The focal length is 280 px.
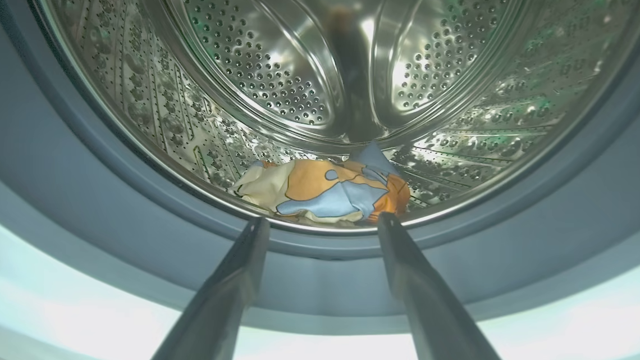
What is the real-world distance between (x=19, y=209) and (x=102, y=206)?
0.039 metres

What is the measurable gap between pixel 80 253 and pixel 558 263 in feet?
0.747

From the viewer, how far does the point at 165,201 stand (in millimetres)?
188

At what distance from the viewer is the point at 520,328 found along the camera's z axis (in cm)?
14.9

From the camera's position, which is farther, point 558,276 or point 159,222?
point 159,222

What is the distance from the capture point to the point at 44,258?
4.92 inches

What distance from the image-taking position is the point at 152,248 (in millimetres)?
164

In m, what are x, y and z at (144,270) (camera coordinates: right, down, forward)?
(-0.094, 0.049, 0.152)

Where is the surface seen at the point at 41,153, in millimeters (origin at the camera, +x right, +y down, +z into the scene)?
(-134, -13, 133)

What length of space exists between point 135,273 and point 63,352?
0.090m

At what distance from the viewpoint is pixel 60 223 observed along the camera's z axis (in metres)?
0.132

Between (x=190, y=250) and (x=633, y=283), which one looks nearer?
(x=633, y=283)

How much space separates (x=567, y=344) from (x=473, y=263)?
78 millimetres

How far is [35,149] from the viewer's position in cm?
13.0

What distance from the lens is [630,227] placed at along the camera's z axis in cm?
10.3

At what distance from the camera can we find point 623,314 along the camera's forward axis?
132 millimetres

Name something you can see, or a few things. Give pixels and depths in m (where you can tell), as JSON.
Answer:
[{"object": "grey-blue gasket", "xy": [56, 160], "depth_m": 0.140}, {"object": "steel drum", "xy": [253, 60]}]
